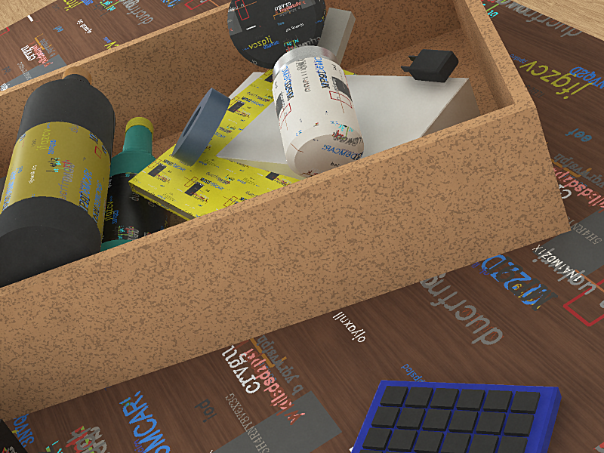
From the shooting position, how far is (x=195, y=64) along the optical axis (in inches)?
46.09

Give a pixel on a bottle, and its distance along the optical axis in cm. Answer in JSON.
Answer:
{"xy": [57, 178], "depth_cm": 89.2}

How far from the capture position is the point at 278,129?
98.5 centimetres

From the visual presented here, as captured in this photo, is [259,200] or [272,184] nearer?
[259,200]

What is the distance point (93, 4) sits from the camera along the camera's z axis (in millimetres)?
1660

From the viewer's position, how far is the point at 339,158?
2.849 feet

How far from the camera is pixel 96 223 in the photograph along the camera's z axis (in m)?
0.890

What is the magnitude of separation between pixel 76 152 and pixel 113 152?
29.5cm

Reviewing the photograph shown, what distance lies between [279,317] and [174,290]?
0.089 meters

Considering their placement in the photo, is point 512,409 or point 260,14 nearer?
point 512,409

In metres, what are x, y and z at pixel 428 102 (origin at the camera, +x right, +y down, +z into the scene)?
(0.108, -0.107, 0.927)

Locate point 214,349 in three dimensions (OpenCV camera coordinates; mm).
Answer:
(-72, 102, 894)

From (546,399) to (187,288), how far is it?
0.979 ft

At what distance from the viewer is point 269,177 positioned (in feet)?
3.118

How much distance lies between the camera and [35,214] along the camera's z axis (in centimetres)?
85.0

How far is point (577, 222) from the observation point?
0.854 meters

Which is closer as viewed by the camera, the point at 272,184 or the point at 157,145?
the point at 272,184

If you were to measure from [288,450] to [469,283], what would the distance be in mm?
195
